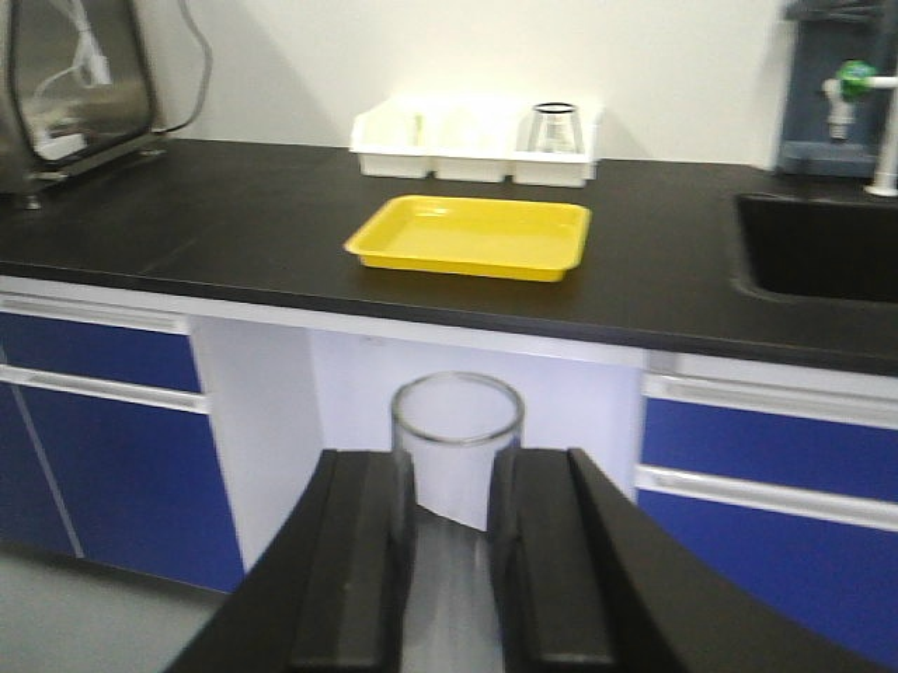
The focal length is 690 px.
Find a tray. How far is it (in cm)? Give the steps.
Position in the image: (444, 234)
Endpoints: (357, 230), (583, 244)
Span in the image = sqrt((583 - 357)^2 + (244 - 230)^2) = 226 px
True span: about 34.1 cm
Distance = focal length * true span / span in the image = 690 * 34.1 / 226 = 104.1 cm
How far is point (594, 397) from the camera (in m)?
1.285
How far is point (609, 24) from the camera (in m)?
1.380
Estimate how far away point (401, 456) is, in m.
0.113
